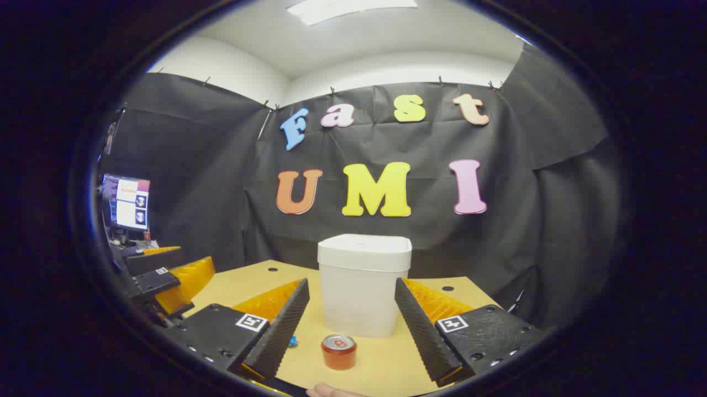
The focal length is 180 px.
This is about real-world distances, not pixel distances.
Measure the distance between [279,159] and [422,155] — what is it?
0.916 meters

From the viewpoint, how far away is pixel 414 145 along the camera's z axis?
859 mm

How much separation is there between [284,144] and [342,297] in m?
1.168

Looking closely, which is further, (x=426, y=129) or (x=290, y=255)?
(x=290, y=255)

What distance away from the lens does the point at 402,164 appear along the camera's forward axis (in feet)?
2.815

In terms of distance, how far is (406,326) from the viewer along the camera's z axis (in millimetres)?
385

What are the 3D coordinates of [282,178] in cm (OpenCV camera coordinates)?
(-46.9, -18.8, 105.8)

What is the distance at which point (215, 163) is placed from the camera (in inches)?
32.45

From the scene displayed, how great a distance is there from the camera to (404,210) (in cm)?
82.8

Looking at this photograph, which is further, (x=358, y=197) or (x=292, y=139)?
(x=292, y=139)

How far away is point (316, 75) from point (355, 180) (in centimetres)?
157.7

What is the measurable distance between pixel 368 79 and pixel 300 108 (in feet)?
2.179

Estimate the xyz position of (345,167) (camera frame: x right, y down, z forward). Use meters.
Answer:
(-0.054, -0.234, 0.954)

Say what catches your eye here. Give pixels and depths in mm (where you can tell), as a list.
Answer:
- blue paper (292, 342)
- orange pop can (338, 351)
- bin (359, 300): 332 mm

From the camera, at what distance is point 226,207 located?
91.6 centimetres

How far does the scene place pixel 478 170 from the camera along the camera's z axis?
702 mm

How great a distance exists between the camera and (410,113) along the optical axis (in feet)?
2.881
